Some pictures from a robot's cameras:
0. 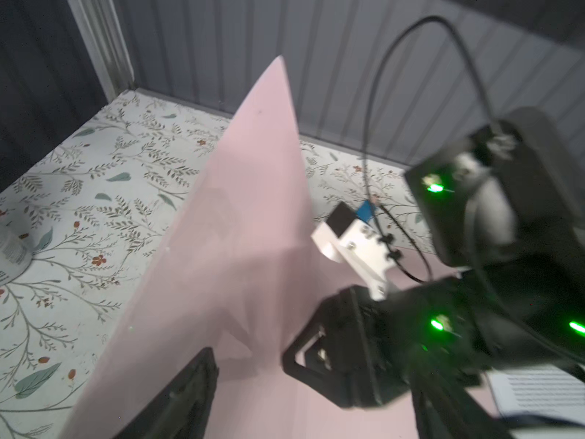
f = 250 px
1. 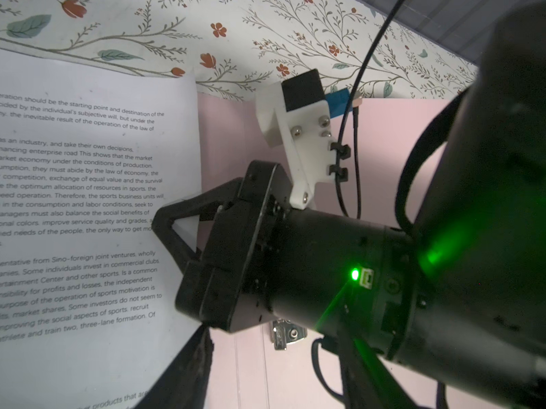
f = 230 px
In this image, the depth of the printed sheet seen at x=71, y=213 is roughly 15cm.
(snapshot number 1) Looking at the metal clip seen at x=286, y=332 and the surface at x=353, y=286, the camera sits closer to the surface at x=353, y=286.
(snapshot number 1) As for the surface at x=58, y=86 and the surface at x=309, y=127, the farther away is the surface at x=58, y=86.
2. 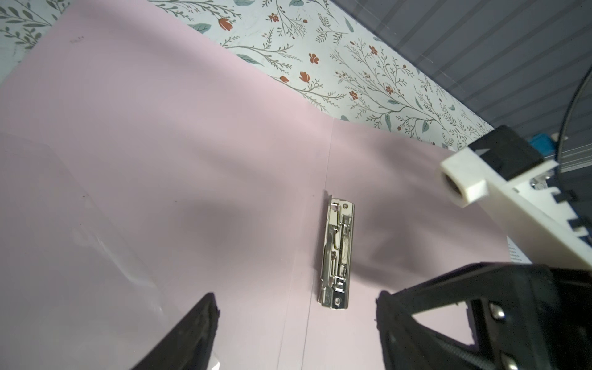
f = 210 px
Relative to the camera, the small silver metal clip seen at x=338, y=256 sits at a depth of 20cm.
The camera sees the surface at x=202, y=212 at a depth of 17cm.
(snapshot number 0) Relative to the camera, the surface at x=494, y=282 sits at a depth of 13cm.
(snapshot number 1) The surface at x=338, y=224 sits 11cm from the camera.
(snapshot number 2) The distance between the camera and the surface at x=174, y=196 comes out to 16cm.
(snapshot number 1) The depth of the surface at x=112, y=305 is 15cm.
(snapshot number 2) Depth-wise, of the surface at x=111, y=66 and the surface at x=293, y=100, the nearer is the surface at x=111, y=66.
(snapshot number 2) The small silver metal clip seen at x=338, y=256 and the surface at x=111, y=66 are 25cm apart.
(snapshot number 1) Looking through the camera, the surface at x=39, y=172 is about 15cm away.
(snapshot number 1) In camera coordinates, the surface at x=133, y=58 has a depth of 19cm.
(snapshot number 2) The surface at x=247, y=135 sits 21cm from the camera.
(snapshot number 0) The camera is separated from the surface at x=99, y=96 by 54cm.
